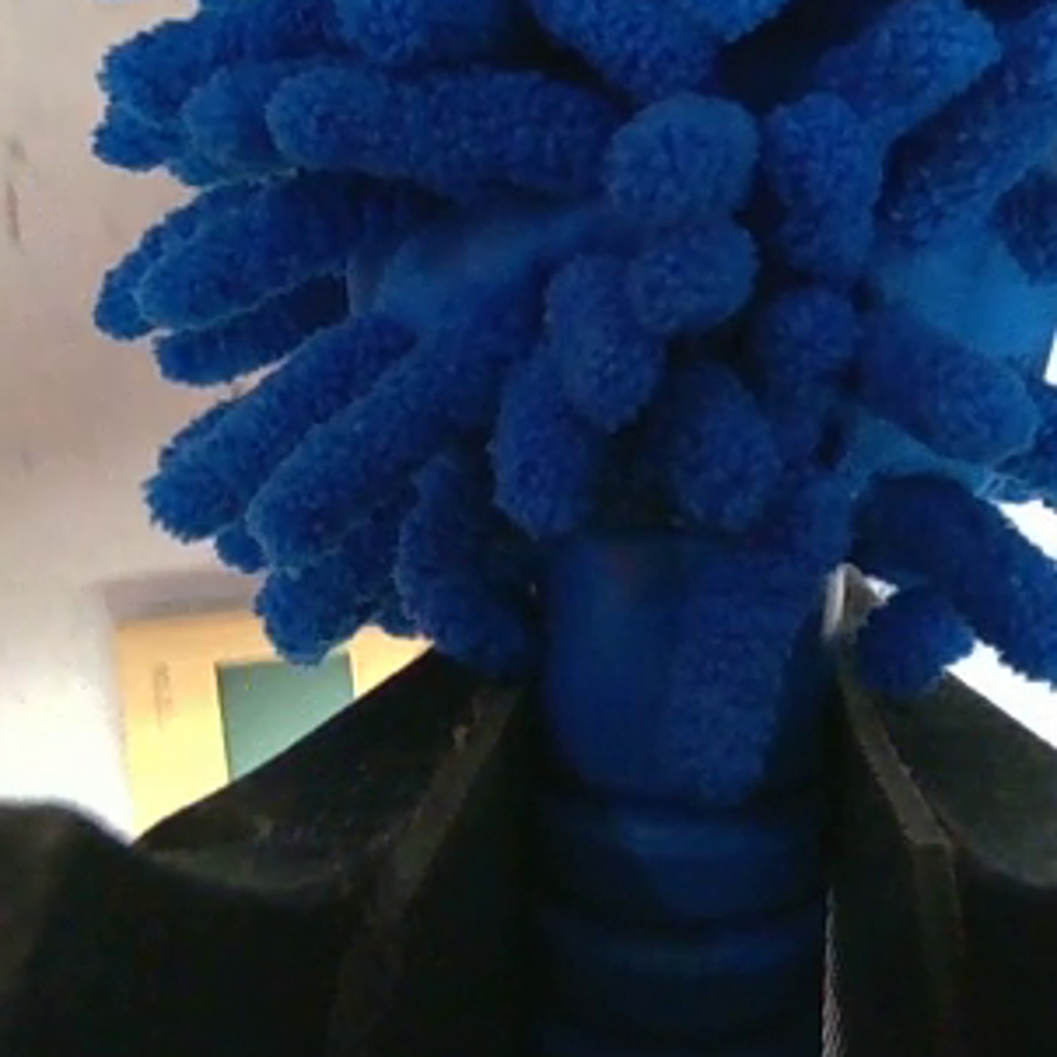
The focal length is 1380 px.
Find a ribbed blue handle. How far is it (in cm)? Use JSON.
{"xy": [680, 915], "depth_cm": 10.0}
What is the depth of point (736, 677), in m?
0.099
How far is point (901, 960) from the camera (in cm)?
7.6
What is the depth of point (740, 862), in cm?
10.1
